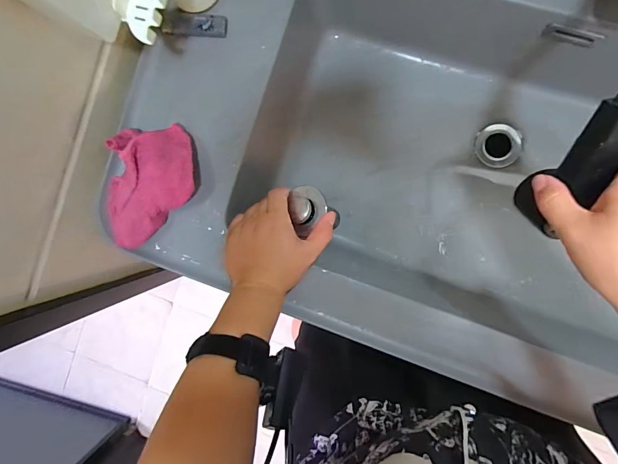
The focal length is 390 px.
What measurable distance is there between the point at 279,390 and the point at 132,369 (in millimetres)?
1239

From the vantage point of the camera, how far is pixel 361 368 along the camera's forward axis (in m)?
0.520

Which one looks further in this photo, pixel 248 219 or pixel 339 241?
pixel 339 241

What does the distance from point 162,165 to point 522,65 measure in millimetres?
470

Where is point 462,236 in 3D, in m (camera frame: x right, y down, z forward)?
(0.215, 0.006, 0.557)

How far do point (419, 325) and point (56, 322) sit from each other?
1.505 ft

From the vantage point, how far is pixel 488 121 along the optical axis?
540 millimetres

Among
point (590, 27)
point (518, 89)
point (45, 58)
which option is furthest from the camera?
point (518, 89)

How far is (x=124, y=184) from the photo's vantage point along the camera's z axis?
0.399 meters

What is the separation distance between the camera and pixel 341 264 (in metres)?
0.544

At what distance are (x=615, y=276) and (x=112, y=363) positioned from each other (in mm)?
1494

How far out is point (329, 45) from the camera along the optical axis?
1.706 feet

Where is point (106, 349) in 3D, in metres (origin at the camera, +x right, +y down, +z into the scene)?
(-0.721, 0.417, 1.351)

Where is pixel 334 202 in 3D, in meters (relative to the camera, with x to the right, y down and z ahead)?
(0.036, -0.043, 0.555)

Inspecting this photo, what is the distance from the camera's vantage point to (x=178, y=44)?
423mm

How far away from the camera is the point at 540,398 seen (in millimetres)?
414

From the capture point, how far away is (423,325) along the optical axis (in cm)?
44.5

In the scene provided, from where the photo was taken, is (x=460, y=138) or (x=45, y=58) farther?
(x=460, y=138)

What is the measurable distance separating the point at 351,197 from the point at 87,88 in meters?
0.356

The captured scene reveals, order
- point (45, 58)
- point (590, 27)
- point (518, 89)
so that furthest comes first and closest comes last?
point (518, 89) > point (590, 27) > point (45, 58)

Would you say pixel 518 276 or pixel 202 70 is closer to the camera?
pixel 202 70

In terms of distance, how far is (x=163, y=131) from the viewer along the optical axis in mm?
411

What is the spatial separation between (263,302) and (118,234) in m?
0.181
